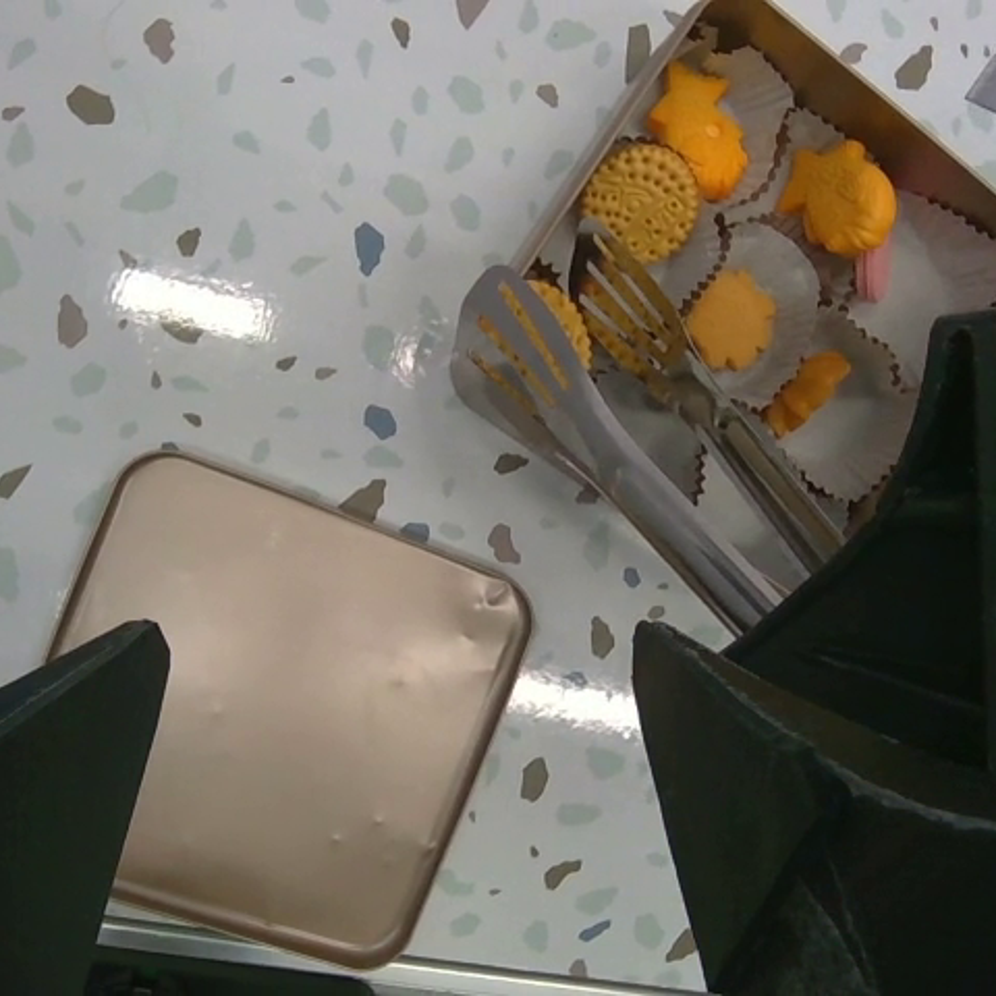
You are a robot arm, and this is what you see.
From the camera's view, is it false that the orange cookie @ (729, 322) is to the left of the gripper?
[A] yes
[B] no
[A]
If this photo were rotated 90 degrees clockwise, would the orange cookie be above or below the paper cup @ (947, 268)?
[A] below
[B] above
[B]
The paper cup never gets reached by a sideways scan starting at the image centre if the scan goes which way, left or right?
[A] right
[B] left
[B]
